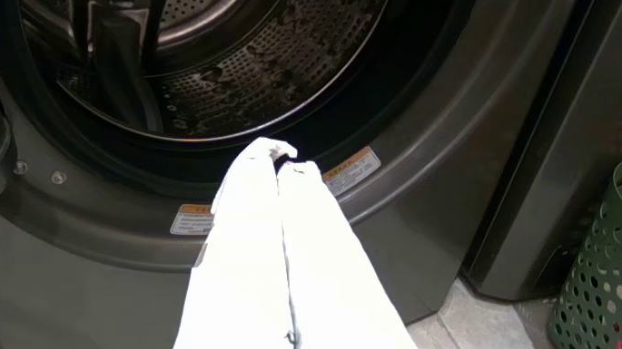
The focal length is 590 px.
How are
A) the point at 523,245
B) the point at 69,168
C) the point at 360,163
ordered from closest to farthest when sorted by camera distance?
the point at 69,168 → the point at 360,163 → the point at 523,245

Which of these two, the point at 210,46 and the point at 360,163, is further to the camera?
the point at 210,46

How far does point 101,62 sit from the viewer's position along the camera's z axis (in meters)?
0.939

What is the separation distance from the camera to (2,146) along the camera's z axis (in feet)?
1.420

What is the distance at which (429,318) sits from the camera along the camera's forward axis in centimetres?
98.1

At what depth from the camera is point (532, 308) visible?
102.0 cm

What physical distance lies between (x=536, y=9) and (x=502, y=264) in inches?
17.26

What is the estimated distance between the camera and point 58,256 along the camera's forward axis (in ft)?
1.741

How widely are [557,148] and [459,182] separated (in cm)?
13.6

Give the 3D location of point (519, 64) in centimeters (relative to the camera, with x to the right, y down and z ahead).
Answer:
(21.2, -11.3, 66.3)

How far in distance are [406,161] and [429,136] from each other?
0.038 meters

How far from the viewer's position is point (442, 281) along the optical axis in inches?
35.64

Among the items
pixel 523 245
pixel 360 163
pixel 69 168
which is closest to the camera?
pixel 69 168

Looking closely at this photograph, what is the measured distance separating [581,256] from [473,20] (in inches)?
15.93

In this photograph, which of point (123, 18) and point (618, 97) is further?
point (123, 18)

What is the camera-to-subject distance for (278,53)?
949 millimetres

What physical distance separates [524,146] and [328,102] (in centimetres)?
28.0

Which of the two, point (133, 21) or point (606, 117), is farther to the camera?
point (133, 21)

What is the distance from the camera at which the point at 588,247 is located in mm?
842

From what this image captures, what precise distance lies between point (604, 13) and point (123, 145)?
0.516 metres

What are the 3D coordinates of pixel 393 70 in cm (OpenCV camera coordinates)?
(8.5, -11.2, 66.9)

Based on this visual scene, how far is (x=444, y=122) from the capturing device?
688 millimetres

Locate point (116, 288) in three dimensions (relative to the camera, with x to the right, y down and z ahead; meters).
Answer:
(-0.203, 0.119, 0.595)
